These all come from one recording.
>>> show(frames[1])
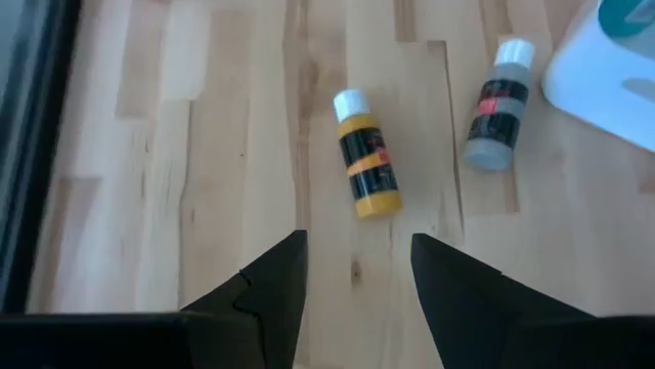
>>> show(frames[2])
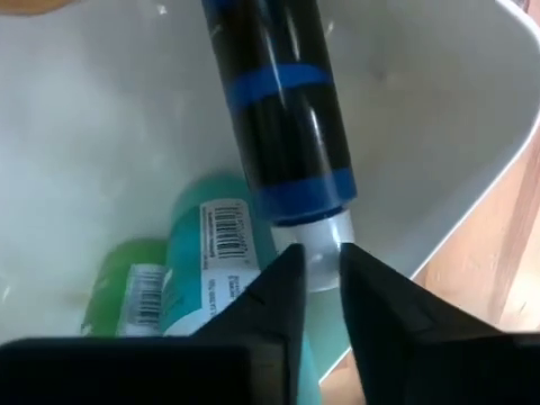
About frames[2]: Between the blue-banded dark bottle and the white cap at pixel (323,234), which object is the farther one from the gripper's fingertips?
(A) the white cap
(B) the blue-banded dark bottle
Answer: B
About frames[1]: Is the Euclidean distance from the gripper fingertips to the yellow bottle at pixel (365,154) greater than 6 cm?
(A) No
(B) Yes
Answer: B
